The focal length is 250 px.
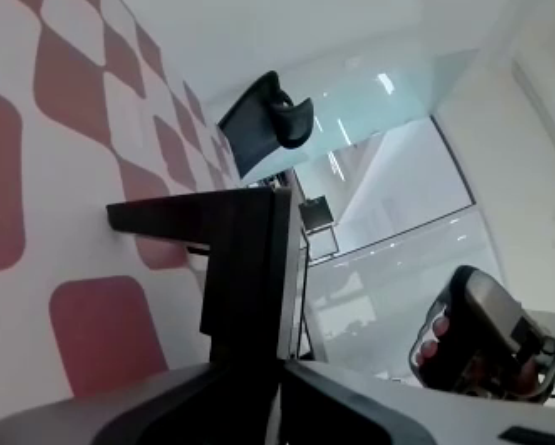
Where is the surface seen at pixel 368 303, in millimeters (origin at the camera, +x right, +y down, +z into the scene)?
(721, 627, 1904)

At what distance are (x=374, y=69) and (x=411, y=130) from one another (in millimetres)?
1159

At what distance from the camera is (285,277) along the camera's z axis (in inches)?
4.01

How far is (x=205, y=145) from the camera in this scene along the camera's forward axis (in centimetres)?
39.5

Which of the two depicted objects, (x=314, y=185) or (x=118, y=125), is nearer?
(x=118, y=125)

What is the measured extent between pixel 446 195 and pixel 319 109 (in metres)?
1.337

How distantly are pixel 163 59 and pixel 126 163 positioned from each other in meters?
0.273

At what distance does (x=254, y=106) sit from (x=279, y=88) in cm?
11.8

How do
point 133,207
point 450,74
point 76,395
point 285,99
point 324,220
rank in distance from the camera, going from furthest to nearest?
point 324,220, point 450,74, point 285,99, point 133,207, point 76,395

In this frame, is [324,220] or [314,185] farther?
[314,185]

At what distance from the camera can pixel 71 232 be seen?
0.096m

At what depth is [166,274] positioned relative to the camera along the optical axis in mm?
163

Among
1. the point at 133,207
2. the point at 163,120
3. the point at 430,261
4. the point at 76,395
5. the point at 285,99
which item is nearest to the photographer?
the point at 76,395

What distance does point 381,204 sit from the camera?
2.486 metres

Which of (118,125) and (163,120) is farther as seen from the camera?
(163,120)

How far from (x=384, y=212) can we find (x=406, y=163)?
51.3 cm

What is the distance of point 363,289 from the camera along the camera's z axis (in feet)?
6.296

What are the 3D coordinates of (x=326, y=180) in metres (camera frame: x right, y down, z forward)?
(0.681, -0.588, 3.534)

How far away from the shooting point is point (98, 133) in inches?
5.43

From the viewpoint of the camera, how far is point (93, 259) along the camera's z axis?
103mm

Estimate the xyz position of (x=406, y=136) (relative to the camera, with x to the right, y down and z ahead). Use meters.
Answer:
(1.237, -0.825, 2.278)

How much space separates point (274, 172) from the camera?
2.108 m

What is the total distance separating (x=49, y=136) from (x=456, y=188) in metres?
2.457
